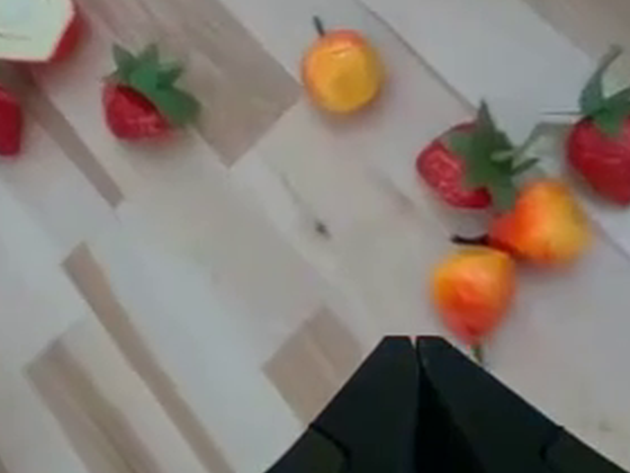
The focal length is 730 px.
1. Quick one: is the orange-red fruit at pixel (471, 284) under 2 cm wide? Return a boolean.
false
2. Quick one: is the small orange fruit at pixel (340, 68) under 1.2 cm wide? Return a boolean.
false
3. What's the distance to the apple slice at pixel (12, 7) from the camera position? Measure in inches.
~13.0 in
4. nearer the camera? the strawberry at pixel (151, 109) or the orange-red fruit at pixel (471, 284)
the orange-red fruit
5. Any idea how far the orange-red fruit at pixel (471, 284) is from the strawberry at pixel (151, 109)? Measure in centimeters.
~15.2 cm
